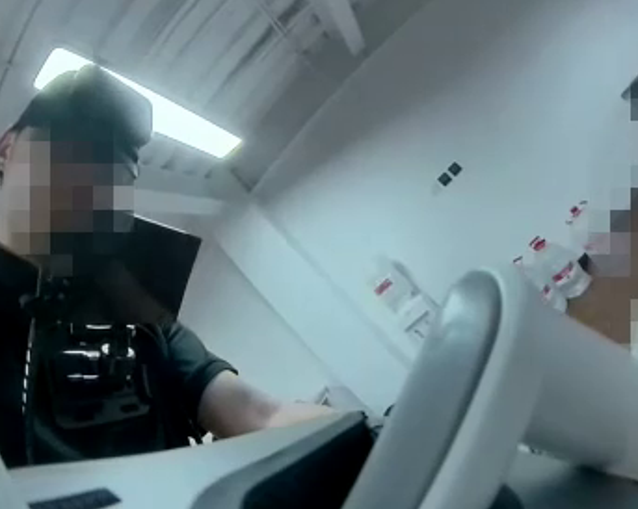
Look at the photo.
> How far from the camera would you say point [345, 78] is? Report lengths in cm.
227
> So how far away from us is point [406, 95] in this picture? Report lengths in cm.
212
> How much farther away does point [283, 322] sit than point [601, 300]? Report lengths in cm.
142
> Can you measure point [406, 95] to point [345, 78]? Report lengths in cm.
56
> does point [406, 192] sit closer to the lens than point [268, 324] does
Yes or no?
Yes.
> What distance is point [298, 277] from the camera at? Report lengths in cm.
246
